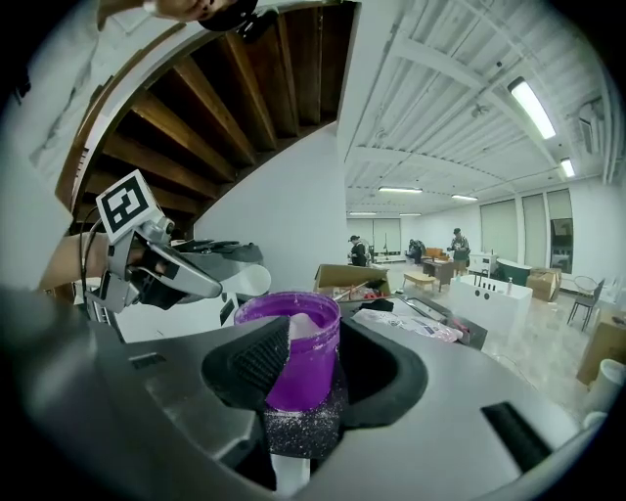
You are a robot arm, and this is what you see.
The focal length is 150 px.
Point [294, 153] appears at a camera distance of 1.5 metres.
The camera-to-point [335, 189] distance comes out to 1.6 metres.
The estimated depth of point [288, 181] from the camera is 1.5 metres.
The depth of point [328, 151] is 1.5 metres.
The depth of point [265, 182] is 1.5 metres.
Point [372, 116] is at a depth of 1.4 metres.
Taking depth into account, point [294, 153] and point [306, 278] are 1.4 metres apart.
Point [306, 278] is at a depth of 1.6 metres.
